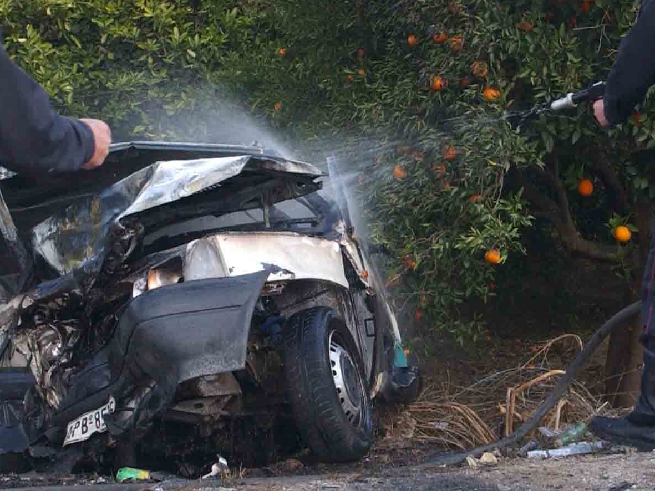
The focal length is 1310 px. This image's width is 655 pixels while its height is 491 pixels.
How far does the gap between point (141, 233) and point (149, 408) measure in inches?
30.6

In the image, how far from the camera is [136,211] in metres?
5.35

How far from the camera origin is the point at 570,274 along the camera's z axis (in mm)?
7829

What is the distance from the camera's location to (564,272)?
25.6 ft

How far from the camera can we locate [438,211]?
6.34 meters

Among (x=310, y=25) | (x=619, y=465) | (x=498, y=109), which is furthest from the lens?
(x=310, y=25)

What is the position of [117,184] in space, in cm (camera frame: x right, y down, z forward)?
(-88, -26, 559)

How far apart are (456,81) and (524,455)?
1.82 meters

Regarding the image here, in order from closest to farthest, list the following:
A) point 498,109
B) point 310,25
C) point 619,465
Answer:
point 619,465
point 498,109
point 310,25

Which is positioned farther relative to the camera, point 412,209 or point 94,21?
point 94,21

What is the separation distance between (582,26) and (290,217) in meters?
1.67

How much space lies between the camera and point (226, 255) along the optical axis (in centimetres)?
546

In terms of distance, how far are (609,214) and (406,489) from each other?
2700 millimetres

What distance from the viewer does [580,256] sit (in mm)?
7554

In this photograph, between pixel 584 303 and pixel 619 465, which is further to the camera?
pixel 584 303

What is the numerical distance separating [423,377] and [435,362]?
933 mm

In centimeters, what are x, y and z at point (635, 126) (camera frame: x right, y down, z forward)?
(150, -58, 628)

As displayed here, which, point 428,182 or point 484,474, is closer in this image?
point 484,474

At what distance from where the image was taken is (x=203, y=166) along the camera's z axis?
549cm

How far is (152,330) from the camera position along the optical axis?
198 inches

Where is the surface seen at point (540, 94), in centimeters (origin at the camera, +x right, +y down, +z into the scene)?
(101, -72, 616)

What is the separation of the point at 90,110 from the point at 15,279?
243 cm

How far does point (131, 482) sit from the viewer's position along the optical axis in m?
5.19
